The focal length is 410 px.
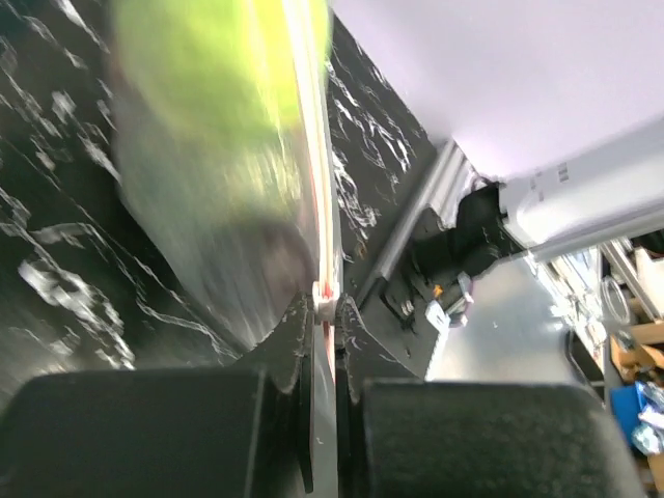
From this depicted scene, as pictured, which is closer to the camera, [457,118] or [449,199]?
[449,199]

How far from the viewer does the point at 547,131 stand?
68.3cm

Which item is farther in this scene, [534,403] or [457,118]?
[457,118]

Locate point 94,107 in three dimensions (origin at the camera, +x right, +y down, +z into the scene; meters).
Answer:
(-0.201, -0.123, 0.338)

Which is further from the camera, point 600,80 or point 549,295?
point 549,295

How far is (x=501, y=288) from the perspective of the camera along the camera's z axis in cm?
67.7

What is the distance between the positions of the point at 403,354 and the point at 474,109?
2.318 ft

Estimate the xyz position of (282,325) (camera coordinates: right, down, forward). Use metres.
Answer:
(-0.014, 0.020, 0.110)

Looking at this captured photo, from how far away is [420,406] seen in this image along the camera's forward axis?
40mm

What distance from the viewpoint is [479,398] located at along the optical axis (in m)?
0.03

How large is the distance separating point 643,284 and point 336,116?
3.759ft

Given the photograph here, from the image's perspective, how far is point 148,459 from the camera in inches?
1.24

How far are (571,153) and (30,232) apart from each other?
2.510 ft

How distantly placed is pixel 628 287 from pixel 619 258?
0.12 meters

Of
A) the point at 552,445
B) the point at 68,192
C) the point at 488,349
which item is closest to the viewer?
the point at 552,445

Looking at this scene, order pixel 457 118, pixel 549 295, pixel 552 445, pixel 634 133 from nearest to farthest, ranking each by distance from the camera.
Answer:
pixel 552 445, pixel 634 133, pixel 457 118, pixel 549 295

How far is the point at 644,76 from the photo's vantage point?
58.3 cm

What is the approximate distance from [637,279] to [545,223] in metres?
1.03

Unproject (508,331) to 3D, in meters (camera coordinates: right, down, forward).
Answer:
(0.282, 0.126, 0.647)

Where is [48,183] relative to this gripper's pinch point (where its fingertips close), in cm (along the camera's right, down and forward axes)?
(-21.0, -7.1, 14.7)

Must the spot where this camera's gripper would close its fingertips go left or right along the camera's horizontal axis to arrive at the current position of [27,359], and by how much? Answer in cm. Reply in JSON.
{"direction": "left", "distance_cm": 19.4}

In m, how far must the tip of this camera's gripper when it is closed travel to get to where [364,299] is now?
0.32

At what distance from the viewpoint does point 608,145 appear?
362mm

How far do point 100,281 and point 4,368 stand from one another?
77mm

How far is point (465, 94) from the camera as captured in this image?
0.69 meters

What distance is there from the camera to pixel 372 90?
629 millimetres

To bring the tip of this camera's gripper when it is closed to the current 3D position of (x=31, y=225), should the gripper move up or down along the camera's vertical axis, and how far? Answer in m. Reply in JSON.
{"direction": "up", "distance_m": 0.038}
